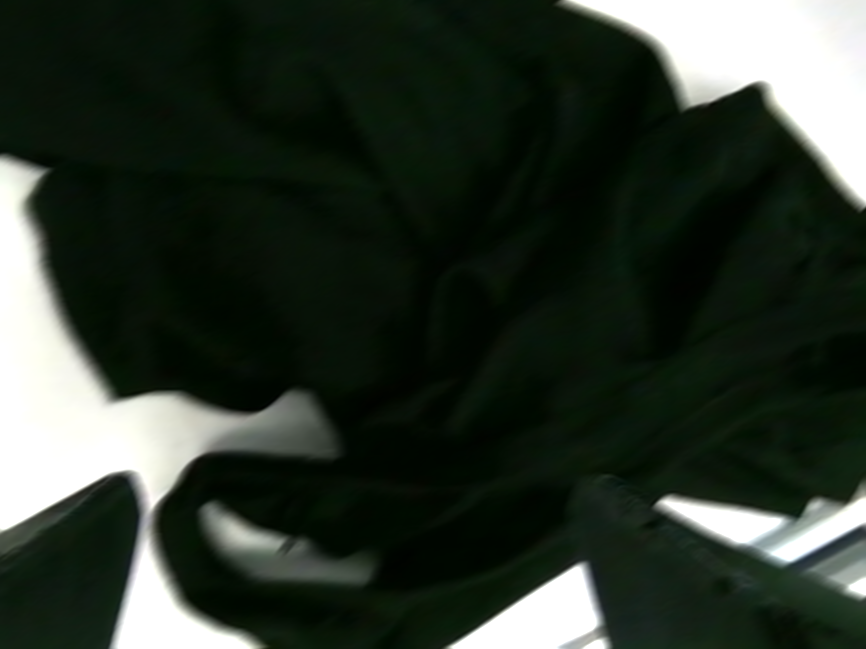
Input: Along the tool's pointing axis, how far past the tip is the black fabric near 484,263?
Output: Roughly 9.5 centimetres.
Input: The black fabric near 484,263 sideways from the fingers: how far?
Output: Right: 3.5 centimetres.
